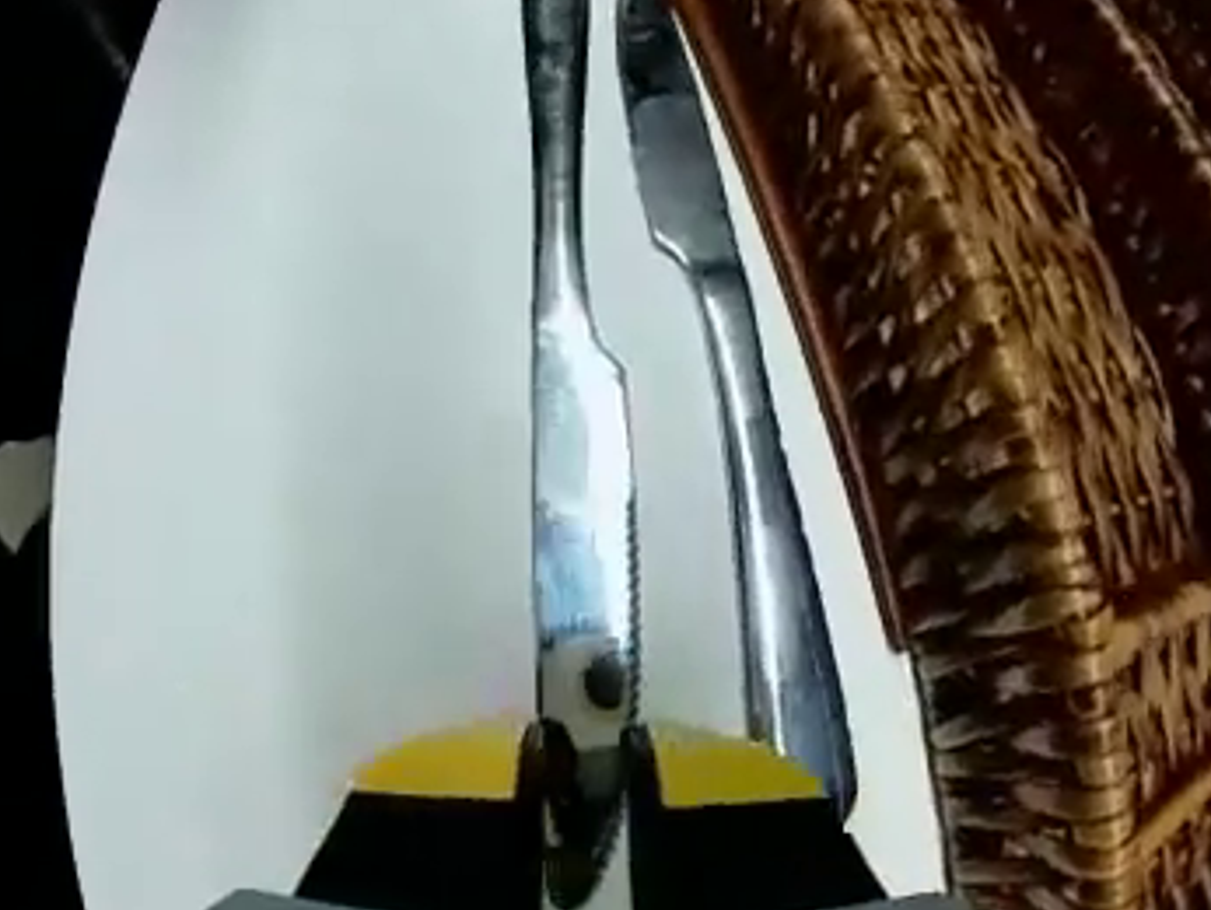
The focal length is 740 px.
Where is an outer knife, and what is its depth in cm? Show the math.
Location: (586, 488)
Edges: (532, 442), (626, 439)
Size in the image = √((626 - 532)² + (442 - 439)²) = 94 px
True size ≈ 1.8 cm
Depth = focal length × true size / size in the image = 740 × 1.8 / 94 = 14.2 cm
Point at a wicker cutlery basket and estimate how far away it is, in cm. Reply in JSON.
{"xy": [1153, 344], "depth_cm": 13.8}
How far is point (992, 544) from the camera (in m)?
0.099
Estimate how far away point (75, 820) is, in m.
0.118
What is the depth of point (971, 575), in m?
0.105
